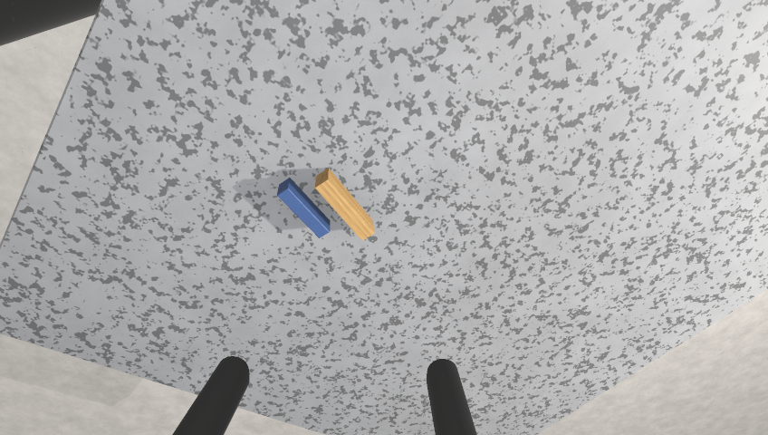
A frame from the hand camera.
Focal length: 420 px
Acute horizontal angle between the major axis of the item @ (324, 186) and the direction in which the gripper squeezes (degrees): 56°
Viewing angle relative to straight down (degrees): 34°
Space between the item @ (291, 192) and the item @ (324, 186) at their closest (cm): 2 centimetres
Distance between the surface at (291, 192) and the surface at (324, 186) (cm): 3 centimetres
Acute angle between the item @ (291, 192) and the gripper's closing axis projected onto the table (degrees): 56°
